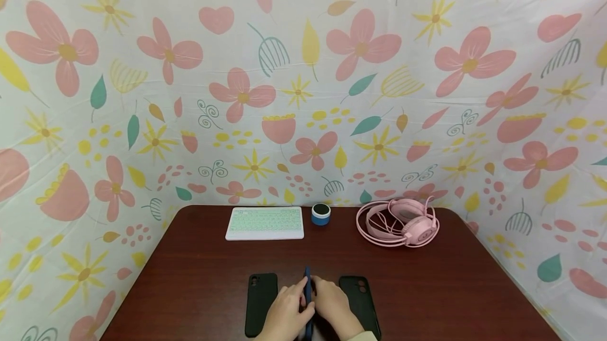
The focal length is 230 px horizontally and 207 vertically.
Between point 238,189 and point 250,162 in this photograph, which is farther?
point 238,189

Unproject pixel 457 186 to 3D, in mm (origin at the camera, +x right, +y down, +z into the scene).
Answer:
(514, 60, 779)

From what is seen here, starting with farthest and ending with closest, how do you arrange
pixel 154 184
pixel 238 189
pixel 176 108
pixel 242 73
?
1. pixel 238 189
2. pixel 154 184
3. pixel 176 108
4. pixel 242 73

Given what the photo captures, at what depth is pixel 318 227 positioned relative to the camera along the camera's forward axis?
2.535 ft

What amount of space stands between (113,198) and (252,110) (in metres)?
0.377

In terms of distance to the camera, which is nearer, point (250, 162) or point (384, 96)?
point (384, 96)

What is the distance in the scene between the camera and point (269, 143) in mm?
617

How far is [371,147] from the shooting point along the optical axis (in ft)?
2.094

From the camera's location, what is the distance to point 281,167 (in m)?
0.688

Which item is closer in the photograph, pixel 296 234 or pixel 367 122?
pixel 367 122

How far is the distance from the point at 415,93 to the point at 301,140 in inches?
11.57

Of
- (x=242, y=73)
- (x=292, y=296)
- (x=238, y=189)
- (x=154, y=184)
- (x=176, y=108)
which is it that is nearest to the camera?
(x=292, y=296)

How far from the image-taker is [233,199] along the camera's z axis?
0.804m

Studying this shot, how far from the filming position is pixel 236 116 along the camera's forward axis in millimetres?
559

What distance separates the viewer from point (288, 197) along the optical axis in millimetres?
798

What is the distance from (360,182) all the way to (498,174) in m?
0.409

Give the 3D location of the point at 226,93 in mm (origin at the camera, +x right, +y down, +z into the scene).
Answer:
(-179, -197, 514)

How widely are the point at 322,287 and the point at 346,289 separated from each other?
0.395 feet

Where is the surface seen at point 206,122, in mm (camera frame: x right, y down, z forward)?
(-250, -136, 573)

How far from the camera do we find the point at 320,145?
636 mm

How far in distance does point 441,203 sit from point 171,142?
3.087ft

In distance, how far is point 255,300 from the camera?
54.2 cm

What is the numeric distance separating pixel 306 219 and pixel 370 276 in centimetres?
27.9
